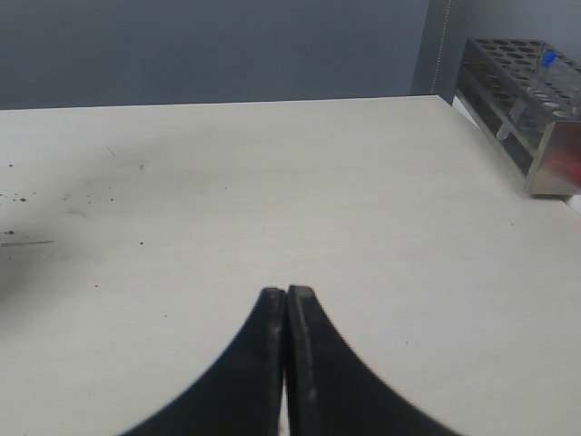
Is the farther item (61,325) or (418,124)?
(418,124)

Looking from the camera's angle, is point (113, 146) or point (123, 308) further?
point (113, 146)

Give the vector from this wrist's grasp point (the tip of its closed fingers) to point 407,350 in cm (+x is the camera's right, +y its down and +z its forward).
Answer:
(8.5, 7.6, 20.2)

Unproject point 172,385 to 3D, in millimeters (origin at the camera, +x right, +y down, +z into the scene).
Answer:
(-77, 122, 295)

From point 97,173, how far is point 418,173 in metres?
0.365

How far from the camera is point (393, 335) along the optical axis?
33.2 centimetres

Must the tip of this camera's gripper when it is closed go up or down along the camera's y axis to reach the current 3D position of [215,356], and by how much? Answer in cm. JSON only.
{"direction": "down", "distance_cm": 7.8}

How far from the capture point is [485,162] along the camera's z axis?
0.548m

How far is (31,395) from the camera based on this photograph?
287mm

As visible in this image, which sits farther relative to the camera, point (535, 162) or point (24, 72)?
point (24, 72)

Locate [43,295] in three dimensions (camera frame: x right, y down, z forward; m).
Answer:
(-0.193, 0.076, 0.355)

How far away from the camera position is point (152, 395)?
0.949ft

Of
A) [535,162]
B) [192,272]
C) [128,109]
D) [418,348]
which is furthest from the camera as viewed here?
[128,109]

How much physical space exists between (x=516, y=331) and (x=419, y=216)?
5.74 inches

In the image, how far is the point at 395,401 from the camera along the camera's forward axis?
0.068 m

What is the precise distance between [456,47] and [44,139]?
30.26 inches

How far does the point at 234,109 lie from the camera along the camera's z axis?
2.157 ft

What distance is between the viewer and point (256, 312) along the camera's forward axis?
10.0cm

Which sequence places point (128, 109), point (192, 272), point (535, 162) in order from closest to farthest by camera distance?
point (192, 272) < point (535, 162) < point (128, 109)

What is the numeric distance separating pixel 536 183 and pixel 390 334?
0.849ft

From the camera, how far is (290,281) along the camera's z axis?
14.73 inches

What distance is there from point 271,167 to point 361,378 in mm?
457

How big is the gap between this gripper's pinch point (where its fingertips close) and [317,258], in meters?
0.280

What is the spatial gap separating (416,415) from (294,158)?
1.594 feet

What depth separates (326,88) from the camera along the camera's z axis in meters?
0.995

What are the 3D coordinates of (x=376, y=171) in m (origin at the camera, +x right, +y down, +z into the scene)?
(0.102, -0.033, 0.524)

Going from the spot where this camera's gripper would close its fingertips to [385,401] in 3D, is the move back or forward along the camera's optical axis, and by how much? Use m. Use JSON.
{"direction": "back", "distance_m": 0.053}
